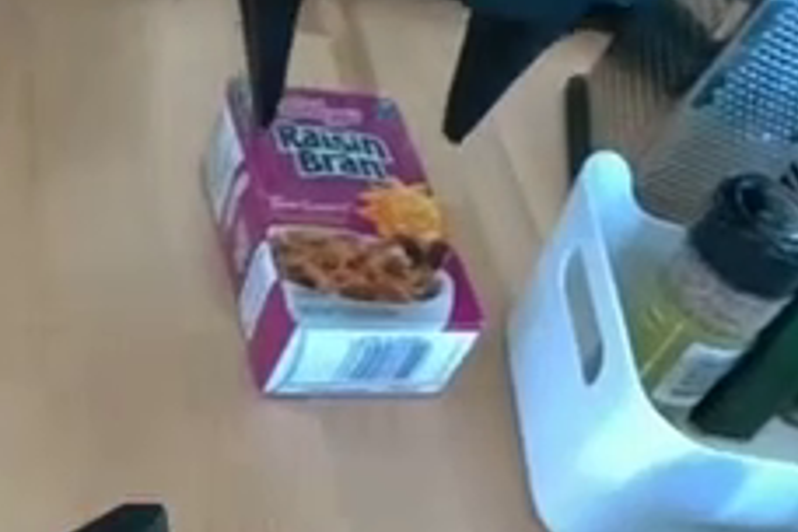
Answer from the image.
- If the image were rotated 180 degrees, which side would the jar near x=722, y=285 be on, left or right?
- left
- A vertical line starts at the photo's centre and slides sideways. To reach a side edge without ever crossing the jar, which way should it slide, left or right?
- left
- If someone blew on the white bin near x=666, y=498 from the side facing the middle of the photo, which way would it drift in the image, right or left?
- right
